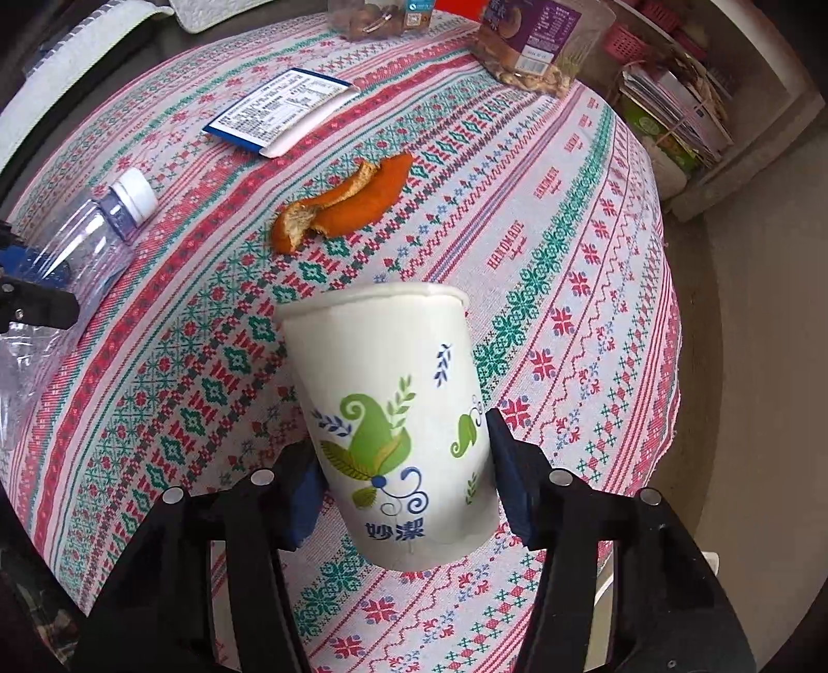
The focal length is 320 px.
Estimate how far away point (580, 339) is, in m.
0.163
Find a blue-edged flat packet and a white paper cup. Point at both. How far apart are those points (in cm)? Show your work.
Blue-edged flat packet: pixel (282, 111), depth ≈ 15.1 cm
White paper cup: pixel (393, 414), depth ≈ 7.7 cm
Gap across the image ≈ 18.0 cm
Depth gap = 15.1 - 7.7 = 7.4 cm
Total distance = sqrt(gap across the image^2 + depth gap^2) = sqrt(18.0^2 + 7.4^2) = 19.5 cm
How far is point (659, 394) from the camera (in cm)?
16.5
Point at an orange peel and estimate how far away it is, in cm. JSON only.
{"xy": [346, 205], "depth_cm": 14.0}
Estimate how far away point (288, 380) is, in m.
0.129
